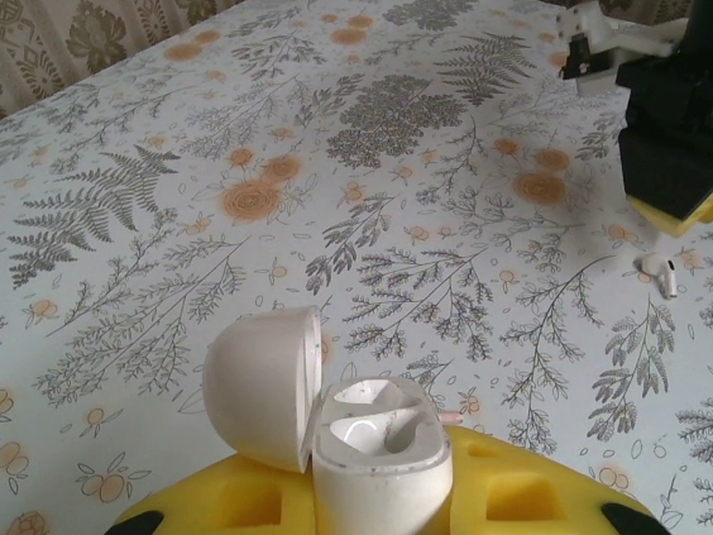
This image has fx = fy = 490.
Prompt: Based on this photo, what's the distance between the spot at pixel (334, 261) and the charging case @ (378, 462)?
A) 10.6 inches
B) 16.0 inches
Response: A

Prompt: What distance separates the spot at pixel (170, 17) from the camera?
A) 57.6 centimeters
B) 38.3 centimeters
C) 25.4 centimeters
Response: A

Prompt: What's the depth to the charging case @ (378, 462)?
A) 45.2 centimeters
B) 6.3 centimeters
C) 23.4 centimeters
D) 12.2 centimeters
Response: B

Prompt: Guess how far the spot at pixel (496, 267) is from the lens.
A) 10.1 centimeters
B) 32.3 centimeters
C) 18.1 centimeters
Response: B

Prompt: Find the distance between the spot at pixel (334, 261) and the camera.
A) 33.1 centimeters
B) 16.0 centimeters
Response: A

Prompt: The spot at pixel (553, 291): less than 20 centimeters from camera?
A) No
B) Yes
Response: A

